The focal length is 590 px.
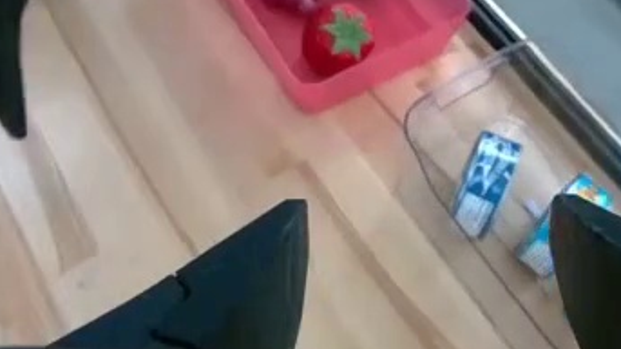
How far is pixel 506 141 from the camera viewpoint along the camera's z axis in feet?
1.465

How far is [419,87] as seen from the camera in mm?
559

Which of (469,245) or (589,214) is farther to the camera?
(469,245)

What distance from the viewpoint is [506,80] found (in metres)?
0.566

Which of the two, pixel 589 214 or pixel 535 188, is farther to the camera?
pixel 535 188

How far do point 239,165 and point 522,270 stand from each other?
25.7 cm

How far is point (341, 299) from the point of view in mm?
477

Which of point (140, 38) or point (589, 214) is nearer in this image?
point (589, 214)

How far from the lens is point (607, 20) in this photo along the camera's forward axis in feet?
5.476

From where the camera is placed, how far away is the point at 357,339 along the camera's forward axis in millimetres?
465

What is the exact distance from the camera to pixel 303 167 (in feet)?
1.714

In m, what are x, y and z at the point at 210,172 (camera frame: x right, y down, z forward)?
(-0.083, -0.003, 0.519)

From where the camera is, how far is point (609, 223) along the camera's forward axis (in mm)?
90

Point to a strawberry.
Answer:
[337,37]

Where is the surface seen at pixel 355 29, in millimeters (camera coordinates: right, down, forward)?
(41, -128, 514)

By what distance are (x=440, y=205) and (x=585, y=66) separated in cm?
132.8

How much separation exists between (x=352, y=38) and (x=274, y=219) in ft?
1.429

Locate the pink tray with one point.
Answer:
(294, 80)
